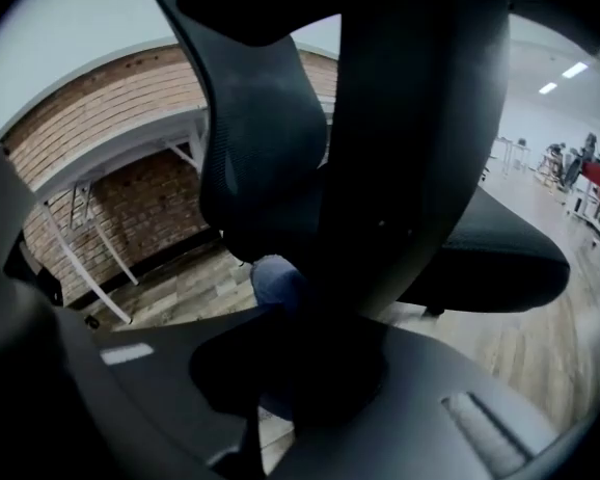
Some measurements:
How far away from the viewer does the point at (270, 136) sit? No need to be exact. About 26 cm.
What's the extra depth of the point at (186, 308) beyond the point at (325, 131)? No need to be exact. About 18 cm.
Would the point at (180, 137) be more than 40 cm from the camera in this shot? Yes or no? Yes.
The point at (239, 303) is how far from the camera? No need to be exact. About 62 cm.
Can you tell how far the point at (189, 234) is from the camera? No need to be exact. About 98 cm.
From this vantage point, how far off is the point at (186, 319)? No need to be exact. About 56 cm.
